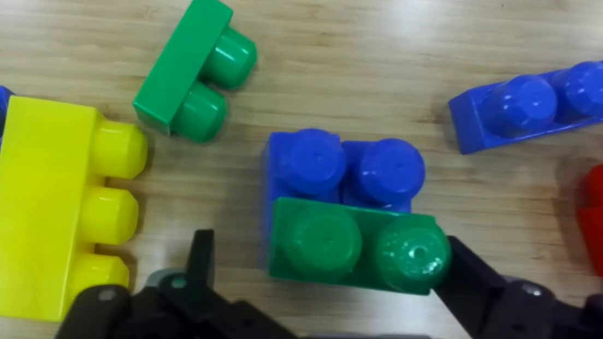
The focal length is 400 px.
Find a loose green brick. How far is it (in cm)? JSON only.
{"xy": [188, 71], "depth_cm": 18.0}
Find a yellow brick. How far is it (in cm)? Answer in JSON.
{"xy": [40, 213], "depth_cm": 17.3}
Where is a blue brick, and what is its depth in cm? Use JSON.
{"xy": [314, 163], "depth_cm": 15.2}
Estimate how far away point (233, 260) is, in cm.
20.8
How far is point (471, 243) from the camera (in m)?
0.217
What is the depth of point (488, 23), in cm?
22.5
